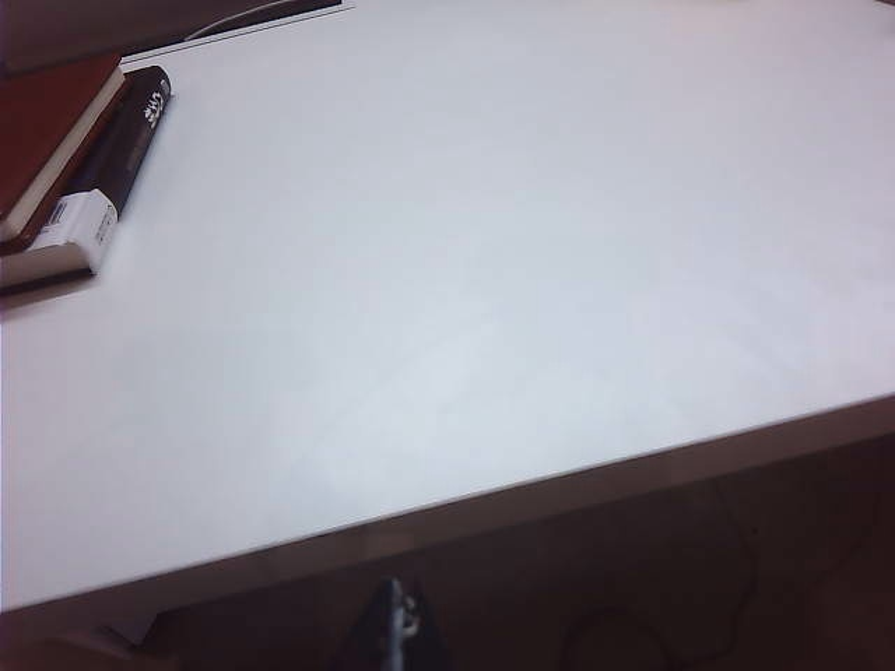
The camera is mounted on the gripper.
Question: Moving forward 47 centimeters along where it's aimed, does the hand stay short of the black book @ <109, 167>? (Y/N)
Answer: N

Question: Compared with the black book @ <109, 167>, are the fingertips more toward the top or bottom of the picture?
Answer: bottom

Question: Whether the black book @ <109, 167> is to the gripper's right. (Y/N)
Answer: N

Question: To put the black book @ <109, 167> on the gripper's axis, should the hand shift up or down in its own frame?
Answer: down

